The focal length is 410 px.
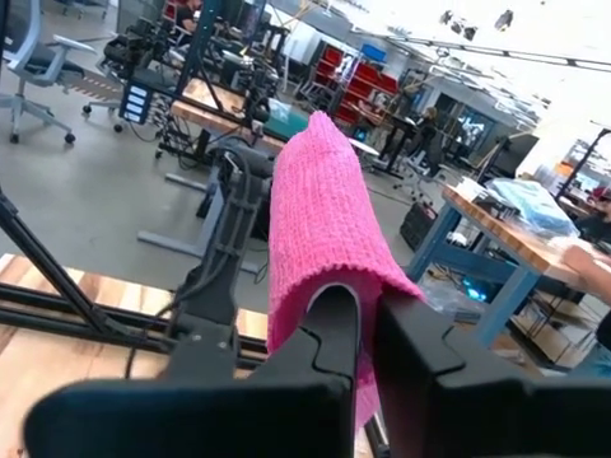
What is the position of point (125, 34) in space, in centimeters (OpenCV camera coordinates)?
(-80.2, -86.7, 184.6)

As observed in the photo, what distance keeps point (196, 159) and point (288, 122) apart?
1.555 meters

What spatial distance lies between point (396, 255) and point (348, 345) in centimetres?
380.2

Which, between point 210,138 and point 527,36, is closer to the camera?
point 210,138

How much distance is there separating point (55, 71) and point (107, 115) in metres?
1.179

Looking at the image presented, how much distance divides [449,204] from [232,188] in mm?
1679

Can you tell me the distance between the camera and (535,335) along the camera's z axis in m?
2.209

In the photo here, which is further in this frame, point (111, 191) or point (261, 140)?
point (111, 191)

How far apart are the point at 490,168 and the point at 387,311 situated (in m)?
4.394

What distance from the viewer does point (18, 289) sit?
724 millimetres

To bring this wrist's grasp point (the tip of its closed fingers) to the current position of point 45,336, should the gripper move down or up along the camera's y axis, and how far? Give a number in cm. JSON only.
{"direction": "down", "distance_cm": 15.9}

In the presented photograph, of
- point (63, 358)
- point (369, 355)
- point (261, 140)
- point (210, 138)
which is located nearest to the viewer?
point (369, 355)

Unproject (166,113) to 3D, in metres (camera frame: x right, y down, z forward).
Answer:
(-0.703, -0.584, 2.098)

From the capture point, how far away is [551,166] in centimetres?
412.9

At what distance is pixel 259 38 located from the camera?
11.834 feet

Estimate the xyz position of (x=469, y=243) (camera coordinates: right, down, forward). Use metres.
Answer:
(0.903, 0.080, 2.240)

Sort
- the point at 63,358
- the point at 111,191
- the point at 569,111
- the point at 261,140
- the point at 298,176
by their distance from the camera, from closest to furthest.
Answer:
the point at 298,176
the point at 63,358
the point at 261,140
the point at 111,191
the point at 569,111

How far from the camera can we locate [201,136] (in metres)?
3.603

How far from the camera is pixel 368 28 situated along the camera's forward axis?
4.996m

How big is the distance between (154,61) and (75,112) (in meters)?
1.799

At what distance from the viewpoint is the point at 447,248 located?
2.140 meters

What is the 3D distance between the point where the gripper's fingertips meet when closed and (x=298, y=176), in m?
0.048

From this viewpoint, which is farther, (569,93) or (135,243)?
(569,93)

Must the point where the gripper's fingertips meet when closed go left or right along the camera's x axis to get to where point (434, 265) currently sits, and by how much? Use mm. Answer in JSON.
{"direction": "right", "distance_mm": 709}

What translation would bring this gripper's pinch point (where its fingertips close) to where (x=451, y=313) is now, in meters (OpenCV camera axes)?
(0.687, 0.388, 1.845)

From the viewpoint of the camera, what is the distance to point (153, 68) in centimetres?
219.9

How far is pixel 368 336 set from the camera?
0.307ft
